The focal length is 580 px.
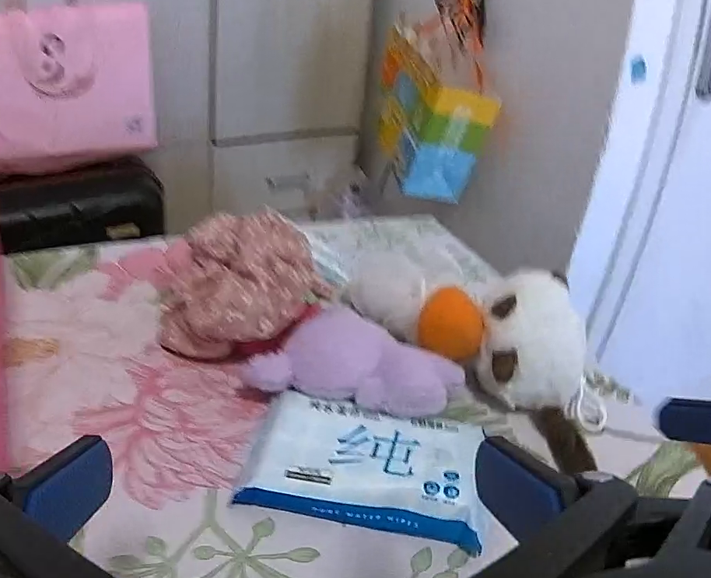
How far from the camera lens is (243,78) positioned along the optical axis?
42.55 inches

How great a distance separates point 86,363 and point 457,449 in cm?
22.7

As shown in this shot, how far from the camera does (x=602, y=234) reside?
0.791 metres

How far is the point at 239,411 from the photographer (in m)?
0.320

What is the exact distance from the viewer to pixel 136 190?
2.865 ft

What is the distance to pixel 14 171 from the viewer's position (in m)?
0.813

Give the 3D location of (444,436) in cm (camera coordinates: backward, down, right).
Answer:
(-30.4, 7.8, 4.9)

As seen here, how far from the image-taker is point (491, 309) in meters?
0.344

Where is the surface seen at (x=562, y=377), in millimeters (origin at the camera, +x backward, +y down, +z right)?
(-331, 52, 125)

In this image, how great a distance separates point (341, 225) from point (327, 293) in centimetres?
13.6

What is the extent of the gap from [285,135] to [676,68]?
79.3cm

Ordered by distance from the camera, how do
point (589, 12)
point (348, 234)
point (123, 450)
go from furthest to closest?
1. point (589, 12)
2. point (348, 234)
3. point (123, 450)

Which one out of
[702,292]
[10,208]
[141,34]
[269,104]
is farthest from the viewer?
[269,104]

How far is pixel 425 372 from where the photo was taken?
0.312 m

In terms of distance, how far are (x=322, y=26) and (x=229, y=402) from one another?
3.239ft

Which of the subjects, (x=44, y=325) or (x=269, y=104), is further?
(x=269, y=104)

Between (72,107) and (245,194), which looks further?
(245,194)

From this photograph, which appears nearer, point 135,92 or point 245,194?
point 135,92

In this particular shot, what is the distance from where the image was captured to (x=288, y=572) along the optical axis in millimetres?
237

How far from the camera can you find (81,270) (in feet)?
1.361

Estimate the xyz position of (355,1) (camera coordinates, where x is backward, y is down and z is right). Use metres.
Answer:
(-1.111, -0.600, 0.012)

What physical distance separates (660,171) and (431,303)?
613mm

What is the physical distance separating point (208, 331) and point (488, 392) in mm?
174
